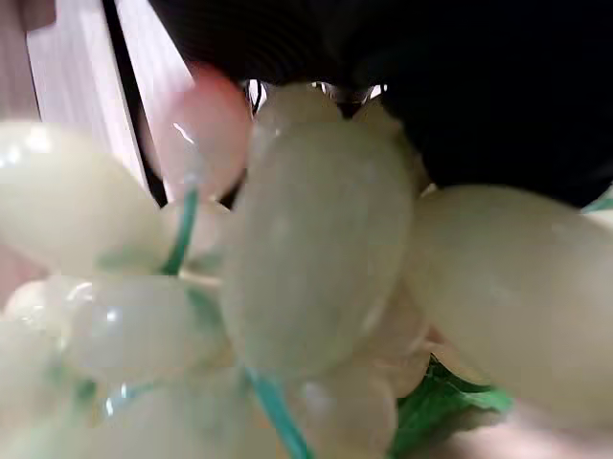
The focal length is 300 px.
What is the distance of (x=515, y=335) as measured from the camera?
0.159 ft

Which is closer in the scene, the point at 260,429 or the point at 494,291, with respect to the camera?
the point at 494,291

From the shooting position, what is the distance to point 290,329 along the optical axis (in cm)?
6.6

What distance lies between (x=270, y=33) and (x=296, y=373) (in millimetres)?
72

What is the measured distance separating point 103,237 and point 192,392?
0.138 ft

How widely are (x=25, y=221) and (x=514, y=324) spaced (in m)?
0.099

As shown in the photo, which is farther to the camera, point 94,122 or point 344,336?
point 94,122

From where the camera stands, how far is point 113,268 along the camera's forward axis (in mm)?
74

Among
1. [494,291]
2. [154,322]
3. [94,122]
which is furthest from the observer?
[94,122]

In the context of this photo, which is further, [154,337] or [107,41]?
[107,41]

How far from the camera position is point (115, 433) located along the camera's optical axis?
6.6cm

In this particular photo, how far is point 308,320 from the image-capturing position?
0.064m

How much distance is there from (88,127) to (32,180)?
0.193 meters

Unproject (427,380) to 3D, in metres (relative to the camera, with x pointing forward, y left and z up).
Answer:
(0.098, -0.037, -0.043)

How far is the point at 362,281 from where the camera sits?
0.062 m

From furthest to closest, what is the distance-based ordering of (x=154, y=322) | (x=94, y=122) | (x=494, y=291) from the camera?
(x=94, y=122) > (x=154, y=322) > (x=494, y=291)

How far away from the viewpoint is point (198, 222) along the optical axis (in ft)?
0.263

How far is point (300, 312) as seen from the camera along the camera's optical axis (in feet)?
0.211

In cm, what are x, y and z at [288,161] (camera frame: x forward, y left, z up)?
(6.0, 0.5, 1.8)

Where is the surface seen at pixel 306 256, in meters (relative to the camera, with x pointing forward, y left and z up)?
(0.061, 0.001, -0.002)

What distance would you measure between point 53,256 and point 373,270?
0.239ft

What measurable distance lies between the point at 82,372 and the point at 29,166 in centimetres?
4.7

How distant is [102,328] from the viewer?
0.068 m
